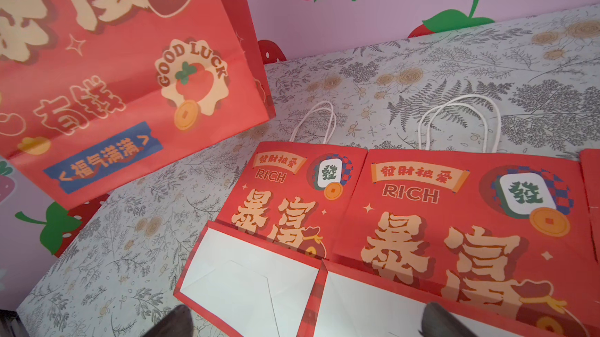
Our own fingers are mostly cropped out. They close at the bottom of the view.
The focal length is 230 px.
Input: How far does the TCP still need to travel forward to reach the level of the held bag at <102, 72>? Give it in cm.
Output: About 12.8 cm along the axis.
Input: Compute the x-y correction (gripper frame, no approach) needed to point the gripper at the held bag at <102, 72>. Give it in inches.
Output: It's 6.1 in to the left and 3.2 in up in the gripper's frame.
